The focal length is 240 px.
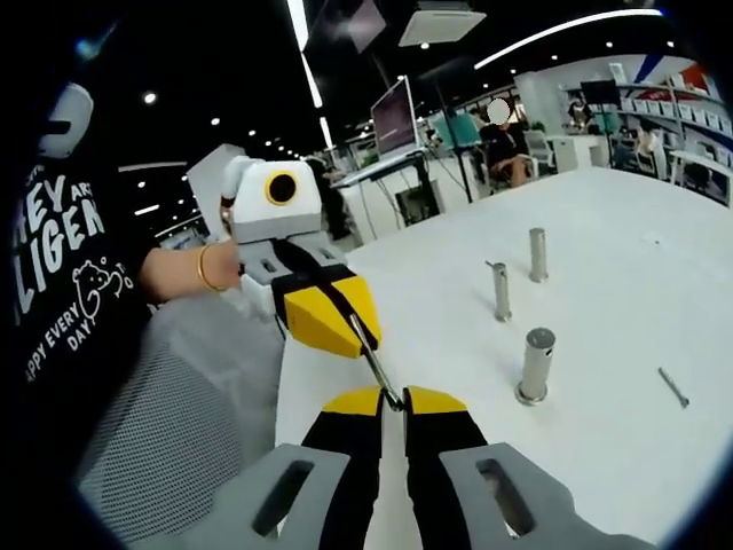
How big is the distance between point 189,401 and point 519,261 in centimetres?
44.8

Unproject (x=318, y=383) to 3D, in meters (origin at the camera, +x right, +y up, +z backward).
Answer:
(-0.069, -0.114, -0.244)

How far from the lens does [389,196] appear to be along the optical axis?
2.031m

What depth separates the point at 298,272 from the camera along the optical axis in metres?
0.146

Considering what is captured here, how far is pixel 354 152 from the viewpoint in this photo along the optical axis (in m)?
4.388

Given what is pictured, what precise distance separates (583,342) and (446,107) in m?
1.870

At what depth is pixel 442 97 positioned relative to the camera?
139.4cm

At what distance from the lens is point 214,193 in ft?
10.657

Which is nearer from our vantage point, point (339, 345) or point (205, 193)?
point (339, 345)

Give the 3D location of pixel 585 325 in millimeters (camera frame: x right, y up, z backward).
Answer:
(200, -46, -173)

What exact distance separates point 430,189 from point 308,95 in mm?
3974

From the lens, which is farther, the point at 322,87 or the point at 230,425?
the point at 322,87

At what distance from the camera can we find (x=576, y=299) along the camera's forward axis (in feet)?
0.673

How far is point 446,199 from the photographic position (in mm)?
2108

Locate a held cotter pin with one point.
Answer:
(373, 361)

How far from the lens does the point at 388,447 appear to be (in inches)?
6.18

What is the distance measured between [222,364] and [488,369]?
294 millimetres

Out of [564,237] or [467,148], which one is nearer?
[564,237]
